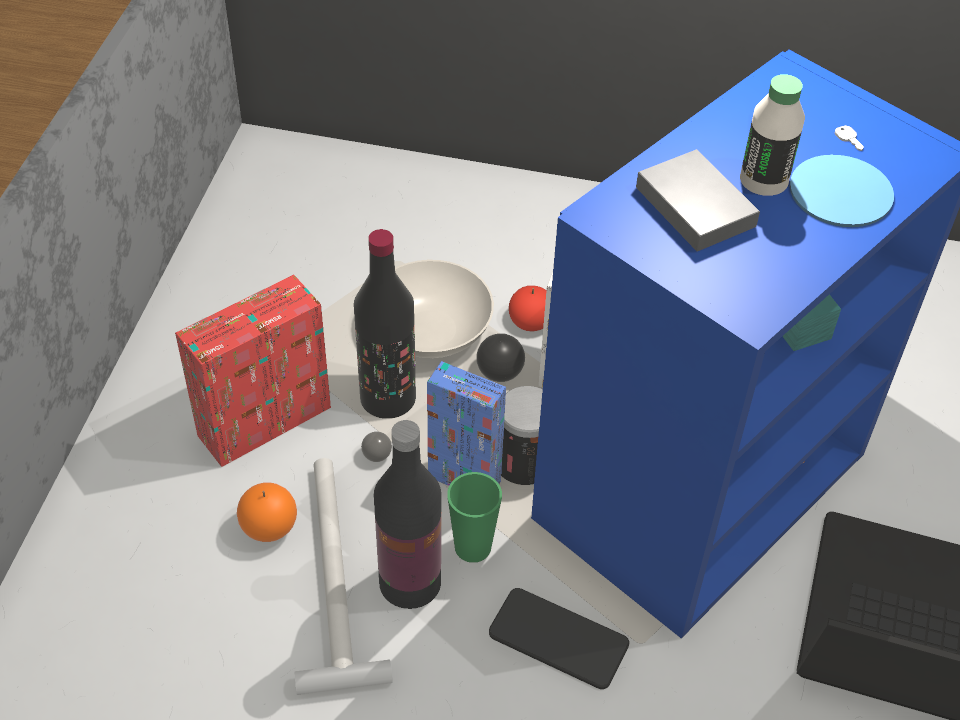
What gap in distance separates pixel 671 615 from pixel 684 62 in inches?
31.66

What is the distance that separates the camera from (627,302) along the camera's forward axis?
135.5cm

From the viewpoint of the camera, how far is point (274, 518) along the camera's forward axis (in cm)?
168.1

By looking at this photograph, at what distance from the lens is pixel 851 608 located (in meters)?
1.67

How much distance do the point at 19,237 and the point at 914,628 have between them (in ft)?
3.74

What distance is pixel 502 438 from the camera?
1719mm

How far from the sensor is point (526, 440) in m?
1.72

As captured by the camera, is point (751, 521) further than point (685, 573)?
Yes

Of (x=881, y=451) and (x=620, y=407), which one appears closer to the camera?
(x=620, y=407)

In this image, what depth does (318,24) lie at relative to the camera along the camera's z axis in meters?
2.07

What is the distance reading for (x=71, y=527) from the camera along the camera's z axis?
173.4 centimetres

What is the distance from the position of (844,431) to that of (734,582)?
0.893 ft

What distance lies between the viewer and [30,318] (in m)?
1.63

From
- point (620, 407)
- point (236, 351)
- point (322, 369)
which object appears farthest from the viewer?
point (322, 369)

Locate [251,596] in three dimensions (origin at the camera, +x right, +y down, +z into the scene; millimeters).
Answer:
(-277, 287, 1675)

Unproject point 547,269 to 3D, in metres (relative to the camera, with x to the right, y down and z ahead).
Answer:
(0.100, -0.134, 2.048)

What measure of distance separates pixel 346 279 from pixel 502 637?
63.2cm
